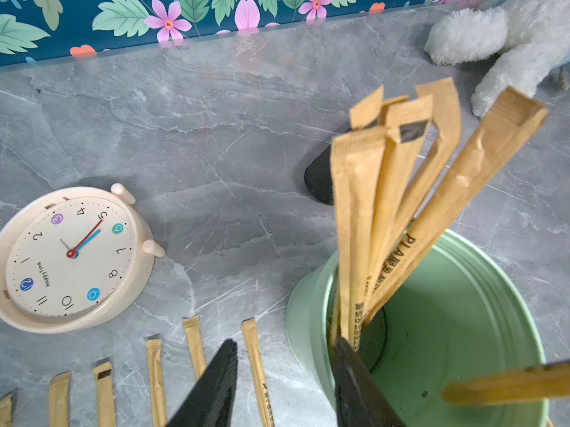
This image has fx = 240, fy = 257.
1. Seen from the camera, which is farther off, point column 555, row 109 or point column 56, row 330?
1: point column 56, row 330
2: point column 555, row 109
2: point column 555, row 109
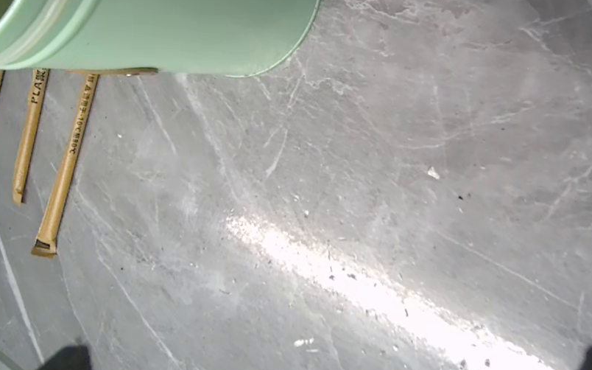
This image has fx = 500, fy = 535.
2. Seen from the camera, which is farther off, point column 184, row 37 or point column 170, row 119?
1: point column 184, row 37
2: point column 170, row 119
2: point column 170, row 119
